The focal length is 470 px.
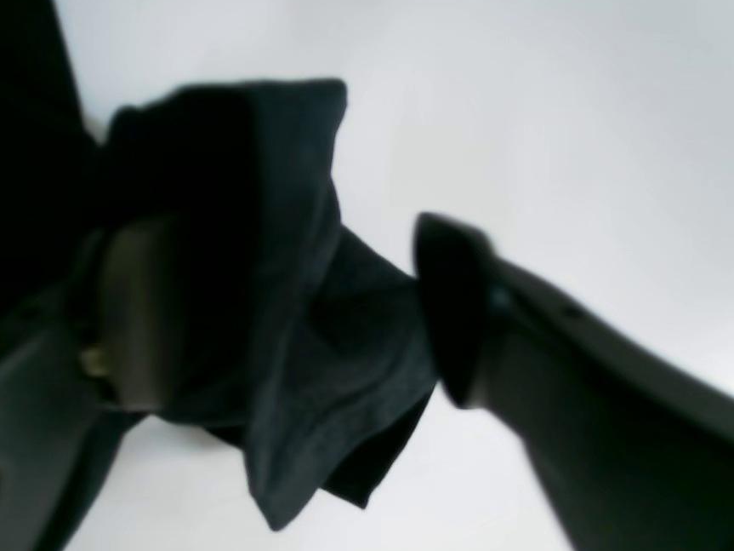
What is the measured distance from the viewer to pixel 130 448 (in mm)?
166

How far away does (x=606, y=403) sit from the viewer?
0.069 meters

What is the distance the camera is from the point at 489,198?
22.0cm

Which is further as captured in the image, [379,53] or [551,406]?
[379,53]

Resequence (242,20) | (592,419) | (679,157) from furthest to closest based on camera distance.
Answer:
(679,157)
(242,20)
(592,419)

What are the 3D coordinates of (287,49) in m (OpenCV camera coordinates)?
(-0.033, -0.094, 0.190)

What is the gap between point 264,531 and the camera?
7.23 inches

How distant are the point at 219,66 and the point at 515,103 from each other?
13.5 centimetres

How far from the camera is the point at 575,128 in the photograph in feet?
0.778

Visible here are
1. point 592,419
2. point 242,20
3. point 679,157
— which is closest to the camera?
point 592,419

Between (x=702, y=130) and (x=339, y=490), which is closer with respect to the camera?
(x=339, y=490)

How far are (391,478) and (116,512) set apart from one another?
0.362ft

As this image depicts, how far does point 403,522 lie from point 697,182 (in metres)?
0.221

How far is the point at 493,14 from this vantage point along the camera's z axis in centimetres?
22.4

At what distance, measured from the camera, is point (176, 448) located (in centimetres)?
17.2

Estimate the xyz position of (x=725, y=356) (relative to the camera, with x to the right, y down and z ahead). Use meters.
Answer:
(0.180, 0.041, 0.264)

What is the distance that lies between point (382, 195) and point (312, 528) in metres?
0.141

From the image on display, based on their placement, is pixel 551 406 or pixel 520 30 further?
pixel 520 30

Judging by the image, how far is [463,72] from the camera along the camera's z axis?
21.8 centimetres

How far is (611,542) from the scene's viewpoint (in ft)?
0.237

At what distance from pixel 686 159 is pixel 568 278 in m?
0.093

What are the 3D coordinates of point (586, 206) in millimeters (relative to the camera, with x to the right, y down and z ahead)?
(102, -33, 238)
